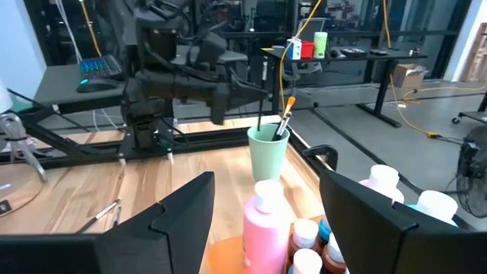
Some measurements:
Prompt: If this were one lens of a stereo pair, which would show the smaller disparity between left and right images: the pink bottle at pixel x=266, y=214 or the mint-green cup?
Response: the mint-green cup

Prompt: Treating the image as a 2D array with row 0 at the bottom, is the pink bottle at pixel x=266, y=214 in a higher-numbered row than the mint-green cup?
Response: no

